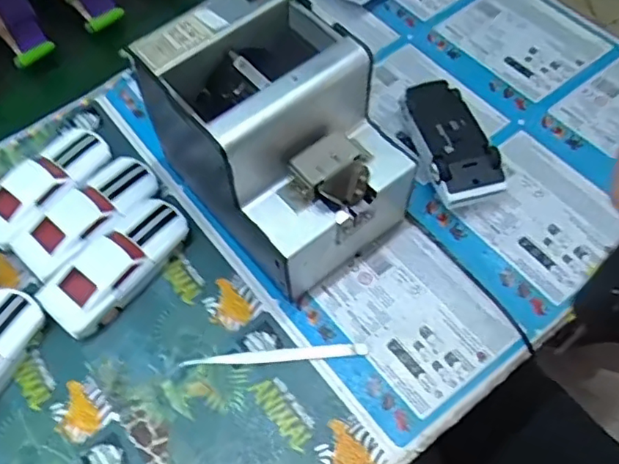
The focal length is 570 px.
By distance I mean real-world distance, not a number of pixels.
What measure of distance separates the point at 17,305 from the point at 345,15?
43.5 centimetres

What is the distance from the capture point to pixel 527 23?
599mm

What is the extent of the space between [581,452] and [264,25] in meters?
0.527

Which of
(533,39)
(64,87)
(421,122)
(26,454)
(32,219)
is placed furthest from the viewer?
(64,87)

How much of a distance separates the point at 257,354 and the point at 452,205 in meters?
0.198

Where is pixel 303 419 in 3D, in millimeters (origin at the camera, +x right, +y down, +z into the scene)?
(-4, 138, 409)

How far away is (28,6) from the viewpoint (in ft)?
2.045

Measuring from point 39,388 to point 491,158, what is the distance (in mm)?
402

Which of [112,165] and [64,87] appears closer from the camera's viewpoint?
[112,165]

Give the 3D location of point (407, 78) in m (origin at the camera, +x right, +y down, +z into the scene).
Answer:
(0.094, -0.148, 0.566)

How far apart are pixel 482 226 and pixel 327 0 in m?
0.311

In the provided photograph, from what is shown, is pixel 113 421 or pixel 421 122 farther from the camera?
pixel 421 122

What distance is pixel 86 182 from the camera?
1.634 feet

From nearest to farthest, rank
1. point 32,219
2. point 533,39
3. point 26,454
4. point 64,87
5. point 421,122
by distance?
1. point 26,454
2. point 32,219
3. point 421,122
4. point 533,39
5. point 64,87

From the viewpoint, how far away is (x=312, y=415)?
0.410m

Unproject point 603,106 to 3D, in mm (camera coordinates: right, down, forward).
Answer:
(263, -112, 535)

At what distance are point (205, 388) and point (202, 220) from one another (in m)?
0.152

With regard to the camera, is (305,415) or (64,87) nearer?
(305,415)

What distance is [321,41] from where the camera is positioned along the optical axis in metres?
0.416

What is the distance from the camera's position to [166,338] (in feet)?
1.447

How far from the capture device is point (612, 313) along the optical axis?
31.2 cm

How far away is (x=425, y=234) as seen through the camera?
1.584ft

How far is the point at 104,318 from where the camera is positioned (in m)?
0.440
